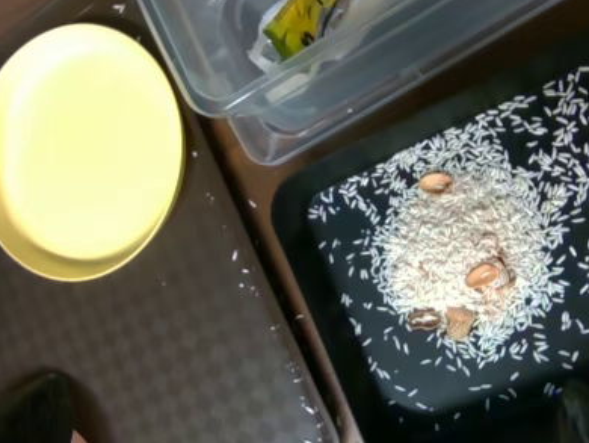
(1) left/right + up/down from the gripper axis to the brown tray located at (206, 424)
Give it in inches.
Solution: Left 2.8in / down 7.4in
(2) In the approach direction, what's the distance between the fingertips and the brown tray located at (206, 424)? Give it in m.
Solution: 0.187m
